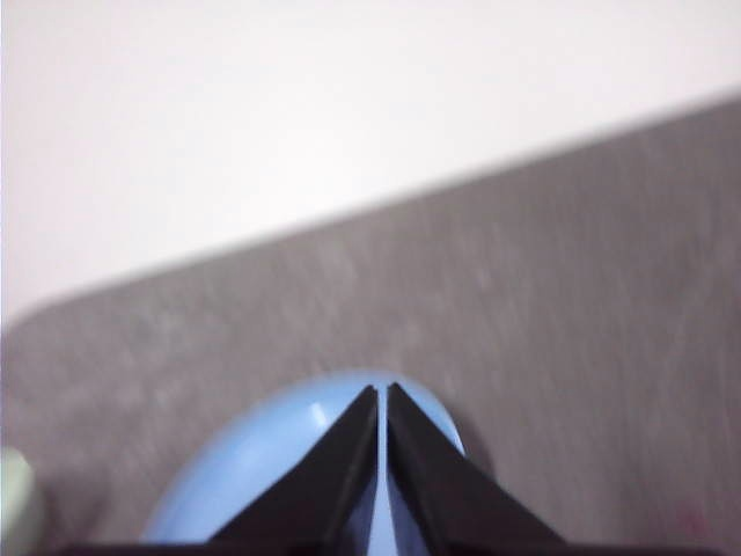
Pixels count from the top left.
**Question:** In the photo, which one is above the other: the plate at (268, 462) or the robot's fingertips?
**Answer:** The robot's fingertips.

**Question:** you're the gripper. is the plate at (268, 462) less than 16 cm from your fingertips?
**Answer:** No.

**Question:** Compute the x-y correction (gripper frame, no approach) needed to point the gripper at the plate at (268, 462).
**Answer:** 8.0 cm left; 18.5 cm down.

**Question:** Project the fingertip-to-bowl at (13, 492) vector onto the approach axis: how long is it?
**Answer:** Roughly 17.8 cm.

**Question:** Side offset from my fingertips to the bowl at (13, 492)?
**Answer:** 25.4 cm left.

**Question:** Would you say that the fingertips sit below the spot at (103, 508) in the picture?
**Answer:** No.

